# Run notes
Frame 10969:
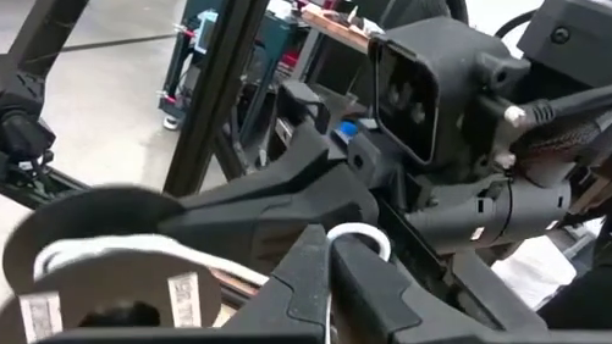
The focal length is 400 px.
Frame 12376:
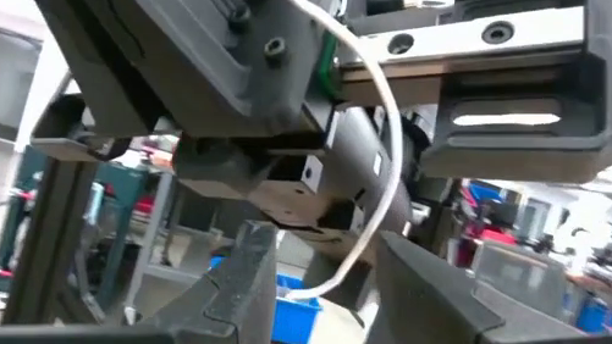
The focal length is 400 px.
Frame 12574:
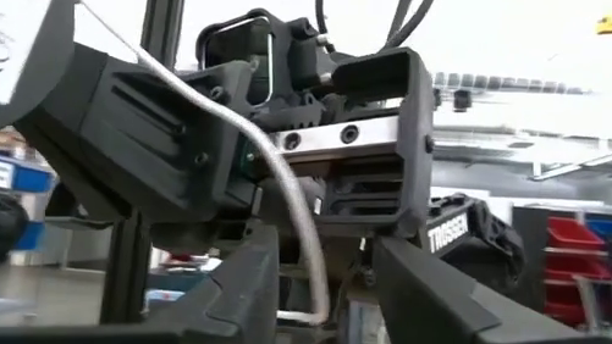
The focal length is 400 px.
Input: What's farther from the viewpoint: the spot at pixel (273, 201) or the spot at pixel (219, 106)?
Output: the spot at pixel (273, 201)
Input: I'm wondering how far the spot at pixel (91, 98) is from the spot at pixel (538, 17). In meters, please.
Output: It's about 4.178 m.
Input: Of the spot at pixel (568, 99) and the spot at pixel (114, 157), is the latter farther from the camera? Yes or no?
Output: No.
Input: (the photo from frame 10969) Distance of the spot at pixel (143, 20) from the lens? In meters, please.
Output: Approximately 4.131 m.
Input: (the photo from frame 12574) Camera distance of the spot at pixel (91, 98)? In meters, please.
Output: I'd estimate 0.112 m.
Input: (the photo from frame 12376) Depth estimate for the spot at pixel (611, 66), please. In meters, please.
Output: The camera is 0.066 m from the spot at pixel (611, 66).
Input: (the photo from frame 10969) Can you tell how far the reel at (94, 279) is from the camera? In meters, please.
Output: Somewhere near 0.105 m.
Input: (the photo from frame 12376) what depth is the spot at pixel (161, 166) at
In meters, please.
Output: About 2.143 m.
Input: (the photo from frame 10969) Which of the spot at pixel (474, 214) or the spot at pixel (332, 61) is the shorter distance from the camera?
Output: It looks like the spot at pixel (474, 214) is nearer.
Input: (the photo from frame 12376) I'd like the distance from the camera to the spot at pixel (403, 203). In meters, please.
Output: About 0.194 m from the camera.
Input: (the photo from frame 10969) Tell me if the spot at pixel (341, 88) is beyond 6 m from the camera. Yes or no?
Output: No.
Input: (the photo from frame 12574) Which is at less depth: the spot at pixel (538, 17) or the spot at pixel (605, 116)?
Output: That would be the spot at pixel (538, 17).
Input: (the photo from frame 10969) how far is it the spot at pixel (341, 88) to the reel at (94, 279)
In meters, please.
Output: It comes to 3.321 m.
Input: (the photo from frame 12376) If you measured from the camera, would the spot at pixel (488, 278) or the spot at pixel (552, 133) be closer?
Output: Pretty sure it's the spot at pixel (552, 133).
